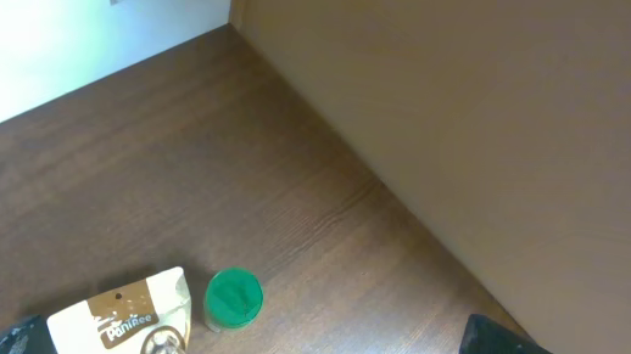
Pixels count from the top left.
axial distance tip to the green-lidded jar	11.5in
sideways alignment to the green-lidded jar	1.2in to the left
